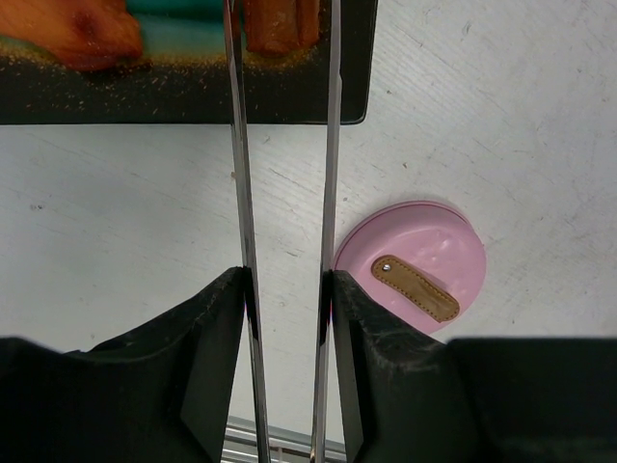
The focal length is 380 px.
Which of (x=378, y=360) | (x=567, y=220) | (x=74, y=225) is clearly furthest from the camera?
(x=567, y=220)

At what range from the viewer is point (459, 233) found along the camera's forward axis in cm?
24.5

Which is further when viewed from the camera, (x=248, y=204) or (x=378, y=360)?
(x=248, y=204)

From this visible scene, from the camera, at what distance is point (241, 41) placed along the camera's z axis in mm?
181

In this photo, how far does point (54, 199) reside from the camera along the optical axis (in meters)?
0.224

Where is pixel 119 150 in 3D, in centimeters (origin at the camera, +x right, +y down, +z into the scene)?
(-10.4, -4.8, 21.5)

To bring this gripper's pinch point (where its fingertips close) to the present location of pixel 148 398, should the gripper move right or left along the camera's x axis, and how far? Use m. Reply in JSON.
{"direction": "left", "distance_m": 0.018}

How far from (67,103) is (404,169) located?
189mm

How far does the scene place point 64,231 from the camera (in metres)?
0.235

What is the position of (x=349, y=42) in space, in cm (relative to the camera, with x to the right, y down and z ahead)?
(2.3, -9.2, 18.0)

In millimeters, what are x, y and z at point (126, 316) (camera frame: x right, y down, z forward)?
(-127, 59, 273)

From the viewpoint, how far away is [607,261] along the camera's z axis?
0.304m

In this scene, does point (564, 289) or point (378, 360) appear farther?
point (564, 289)

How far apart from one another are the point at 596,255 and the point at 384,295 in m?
0.184

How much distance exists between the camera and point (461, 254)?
0.823 ft

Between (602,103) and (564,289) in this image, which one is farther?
(564,289)

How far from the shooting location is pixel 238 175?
0.753 feet

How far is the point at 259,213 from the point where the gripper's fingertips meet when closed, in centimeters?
10.3

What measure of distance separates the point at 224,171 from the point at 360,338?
17.0cm

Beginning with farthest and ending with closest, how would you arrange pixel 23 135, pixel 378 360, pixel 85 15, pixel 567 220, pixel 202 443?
pixel 567 220 → pixel 23 135 → pixel 85 15 → pixel 202 443 → pixel 378 360

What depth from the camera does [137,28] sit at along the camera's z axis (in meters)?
0.170

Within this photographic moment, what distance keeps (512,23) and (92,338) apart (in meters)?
0.341

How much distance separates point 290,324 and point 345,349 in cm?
21.1

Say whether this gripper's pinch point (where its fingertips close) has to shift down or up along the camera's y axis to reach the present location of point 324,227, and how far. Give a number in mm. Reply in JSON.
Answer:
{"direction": "up", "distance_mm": 22}

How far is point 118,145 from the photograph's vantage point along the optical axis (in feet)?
0.699

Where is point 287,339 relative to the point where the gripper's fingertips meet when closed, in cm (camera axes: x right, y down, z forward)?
(-0.5, 6.6, 15.4)
